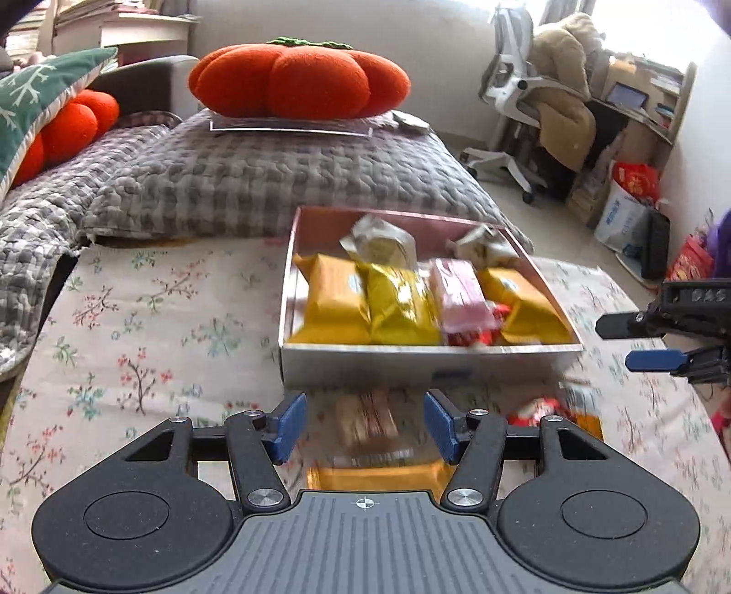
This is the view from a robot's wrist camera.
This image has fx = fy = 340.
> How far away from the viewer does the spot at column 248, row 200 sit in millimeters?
I'd say 350 mm.
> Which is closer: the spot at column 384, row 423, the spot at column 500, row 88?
The spot at column 384, row 423, I think.
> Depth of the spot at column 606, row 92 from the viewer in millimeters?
I'd say 1516 mm.
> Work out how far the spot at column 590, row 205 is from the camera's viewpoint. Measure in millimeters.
About 1510 mm from the camera.
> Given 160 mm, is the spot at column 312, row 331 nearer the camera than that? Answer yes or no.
no
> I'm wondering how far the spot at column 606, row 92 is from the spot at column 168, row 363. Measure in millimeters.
Straight line: 2712 mm.
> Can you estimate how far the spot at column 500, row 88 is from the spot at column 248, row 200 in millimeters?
approx 1571 mm
